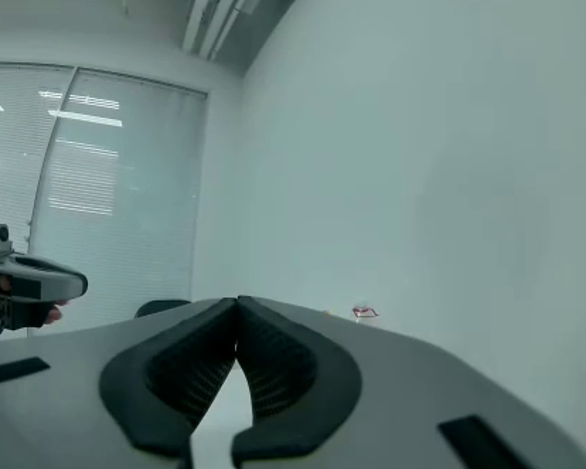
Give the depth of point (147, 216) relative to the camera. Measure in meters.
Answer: 1.217 m.
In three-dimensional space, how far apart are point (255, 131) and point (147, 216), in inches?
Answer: 36.9 in.
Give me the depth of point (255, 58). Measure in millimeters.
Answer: 1386 mm.
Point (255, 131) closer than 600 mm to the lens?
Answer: No.
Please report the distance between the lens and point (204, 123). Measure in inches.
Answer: 56.1 in.
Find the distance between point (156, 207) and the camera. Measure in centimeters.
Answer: 124.9 cm.
